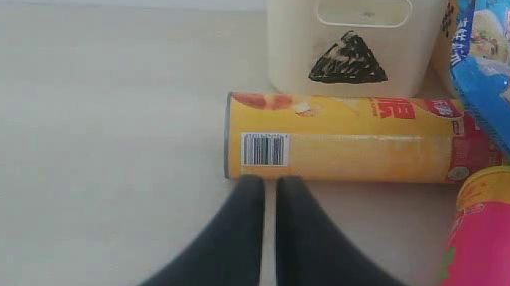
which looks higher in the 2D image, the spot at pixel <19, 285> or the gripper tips the gripper tips
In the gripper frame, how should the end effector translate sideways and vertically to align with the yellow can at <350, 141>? right 0.049 m, down 0.077 m
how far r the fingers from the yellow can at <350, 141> 0.224 m
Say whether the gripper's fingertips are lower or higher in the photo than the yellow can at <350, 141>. lower
